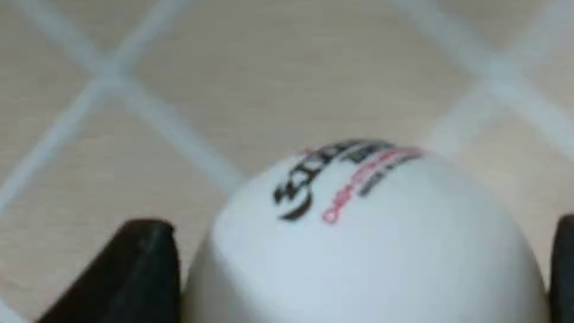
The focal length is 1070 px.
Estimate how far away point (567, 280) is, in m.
0.10
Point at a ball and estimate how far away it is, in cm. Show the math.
Pixel: (364, 295)
Endpoints: (186, 283), (542, 283)
Span in the image = 542 − 186 = 356 px
Physical span ≈ 3.5 cm
Distance from the camera = focal length × physical span / span in the image = 1070 × 3.5 / 356 = 10.5 cm
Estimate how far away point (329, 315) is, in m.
0.10
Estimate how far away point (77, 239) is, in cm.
16.9
